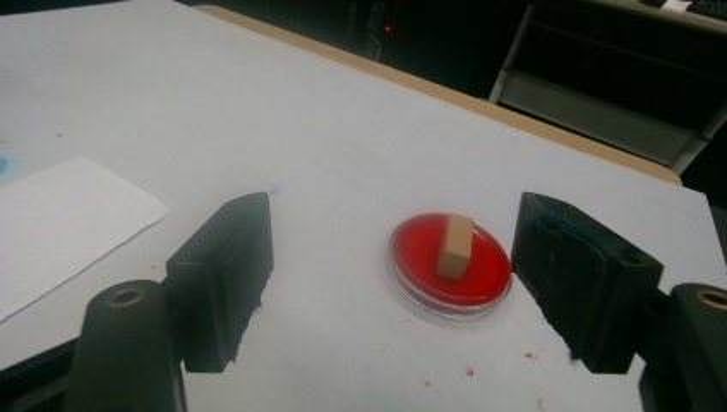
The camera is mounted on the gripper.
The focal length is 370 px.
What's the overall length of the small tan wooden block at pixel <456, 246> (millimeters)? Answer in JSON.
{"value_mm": 37}
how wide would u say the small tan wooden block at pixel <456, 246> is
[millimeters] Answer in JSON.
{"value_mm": 16}
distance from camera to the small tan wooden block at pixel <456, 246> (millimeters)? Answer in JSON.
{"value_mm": 211}
